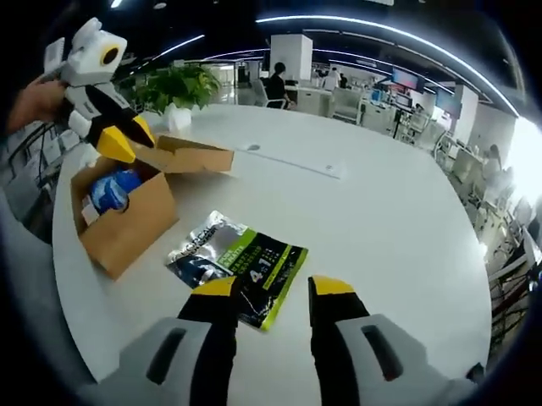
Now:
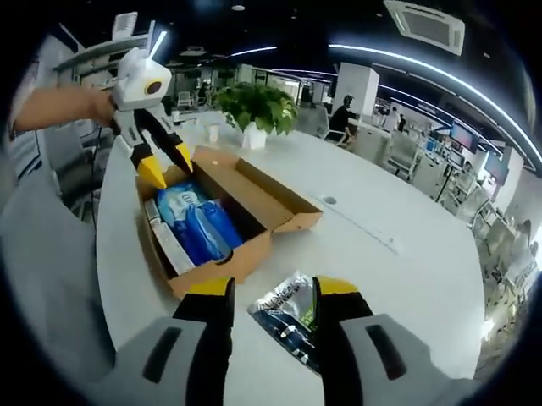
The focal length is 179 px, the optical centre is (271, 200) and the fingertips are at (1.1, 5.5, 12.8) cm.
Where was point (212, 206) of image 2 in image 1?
[124, 174]
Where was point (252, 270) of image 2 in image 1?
[171, 224]
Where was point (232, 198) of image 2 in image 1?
[141, 161]
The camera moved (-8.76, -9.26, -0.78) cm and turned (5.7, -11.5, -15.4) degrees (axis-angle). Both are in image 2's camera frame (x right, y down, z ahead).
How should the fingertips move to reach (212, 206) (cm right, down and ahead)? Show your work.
Same point in image 1: (124, 174)
Lens distortion: too large to triangulate
Depth ≈ 29.0 cm
Right of the camera ≈ -10.0 cm
Down from the camera ≈ 1.1 cm
Offset = (right, down, depth) - fingertips = (-10.0, 1.1, 29.0) - (1.1, 5.5, 12.8) = (-11.1, -4.4, 16.2) cm
Between the fingers? no
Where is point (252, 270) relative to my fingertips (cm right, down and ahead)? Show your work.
Same point in image 1: (171, 224)
Lens distortion: too large to triangulate
Depth ≈ 27.5 cm
Right of the camera ≈ -3.1 cm
Down from the camera ≈ 11.4 cm
Offset = (right, down, depth) - fingertips = (-3.1, 11.4, 27.5) - (1.1, 5.5, 12.8) = (-4.2, 5.9, 14.7) cm
Between the fingers? no
